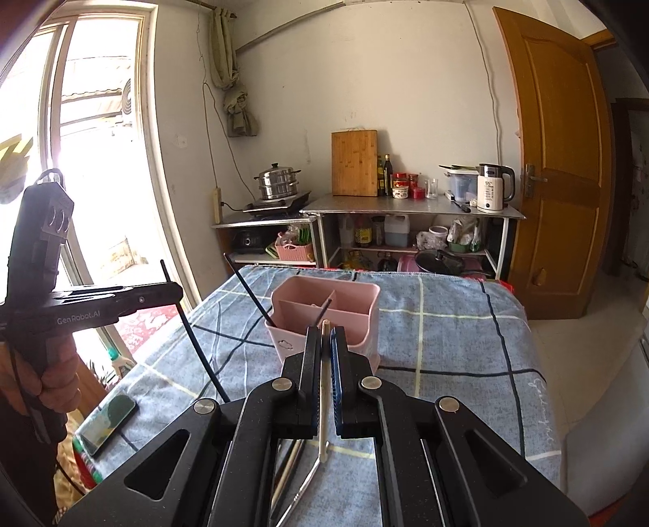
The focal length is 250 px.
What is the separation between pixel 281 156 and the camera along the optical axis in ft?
5.52

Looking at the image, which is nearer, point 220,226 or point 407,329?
point 407,329

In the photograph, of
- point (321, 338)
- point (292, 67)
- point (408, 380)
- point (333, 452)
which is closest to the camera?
point (321, 338)

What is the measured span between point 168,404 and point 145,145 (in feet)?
4.59

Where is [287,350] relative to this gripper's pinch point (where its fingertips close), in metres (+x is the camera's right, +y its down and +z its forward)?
(-0.052, 0.078, 0.221)

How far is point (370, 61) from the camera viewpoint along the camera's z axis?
117.2 cm

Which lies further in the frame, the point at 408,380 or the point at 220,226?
the point at 220,226

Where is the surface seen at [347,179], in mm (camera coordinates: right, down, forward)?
(161, -608, 1553)

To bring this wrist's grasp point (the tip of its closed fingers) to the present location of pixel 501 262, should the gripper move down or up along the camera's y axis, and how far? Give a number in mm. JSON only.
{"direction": "up", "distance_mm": 91}

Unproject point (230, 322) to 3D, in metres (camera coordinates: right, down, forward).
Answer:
(-0.208, 0.113, 0.529)

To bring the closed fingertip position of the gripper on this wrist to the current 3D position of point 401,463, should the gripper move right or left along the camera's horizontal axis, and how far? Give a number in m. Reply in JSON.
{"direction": "right", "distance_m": 0.018}

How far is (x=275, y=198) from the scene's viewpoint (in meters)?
1.47

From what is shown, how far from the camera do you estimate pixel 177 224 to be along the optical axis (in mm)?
1278

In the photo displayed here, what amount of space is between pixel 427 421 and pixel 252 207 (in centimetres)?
153.8

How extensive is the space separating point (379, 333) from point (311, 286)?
161mm

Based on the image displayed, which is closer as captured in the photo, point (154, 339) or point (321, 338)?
point (321, 338)

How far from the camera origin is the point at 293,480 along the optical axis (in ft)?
0.73

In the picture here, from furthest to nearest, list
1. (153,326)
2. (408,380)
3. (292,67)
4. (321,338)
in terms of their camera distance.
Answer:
(153,326), (292,67), (408,380), (321,338)

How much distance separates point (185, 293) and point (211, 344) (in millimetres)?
1220

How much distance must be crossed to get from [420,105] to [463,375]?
156.4cm

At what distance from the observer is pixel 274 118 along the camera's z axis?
5.097 ft

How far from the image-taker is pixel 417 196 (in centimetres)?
139.2

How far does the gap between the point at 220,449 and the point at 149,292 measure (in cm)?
14.9

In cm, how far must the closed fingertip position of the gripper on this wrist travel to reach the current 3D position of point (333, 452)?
22.9

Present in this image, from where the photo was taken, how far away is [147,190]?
45.95 inches

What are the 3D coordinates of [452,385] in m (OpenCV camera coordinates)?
(0.196, 0.171, 0.312)

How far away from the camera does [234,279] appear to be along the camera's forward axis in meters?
0.72
